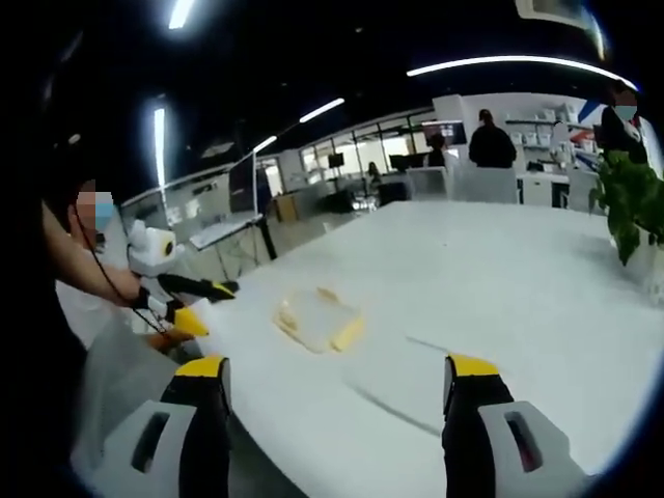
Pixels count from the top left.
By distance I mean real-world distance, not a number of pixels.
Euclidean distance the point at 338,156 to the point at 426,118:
254.2 centimeters.
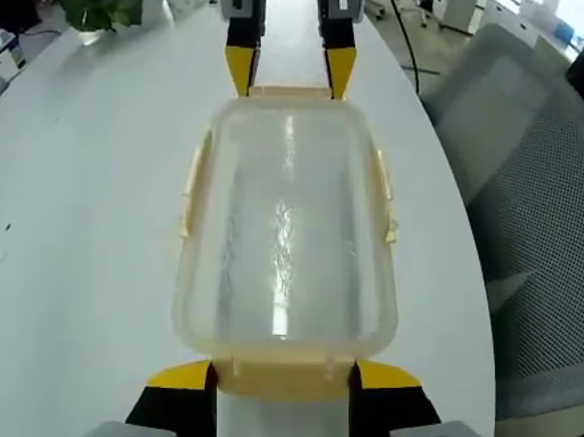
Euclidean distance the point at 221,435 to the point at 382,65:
53.3 centimeters.
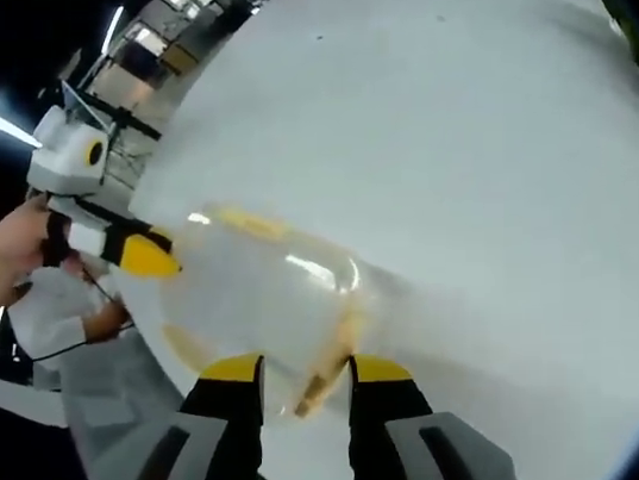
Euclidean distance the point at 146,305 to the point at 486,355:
46.8 centimeters.
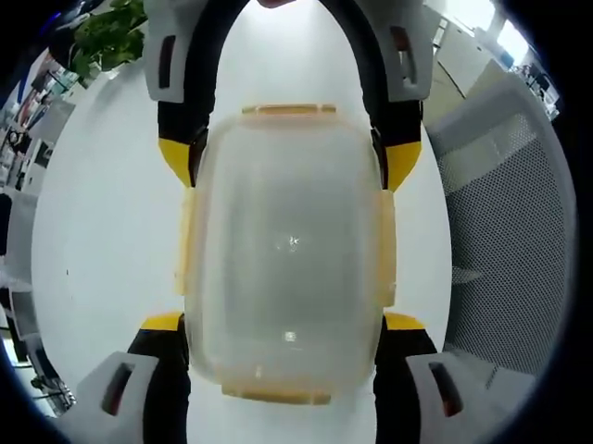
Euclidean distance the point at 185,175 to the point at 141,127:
24.6 centimeters.
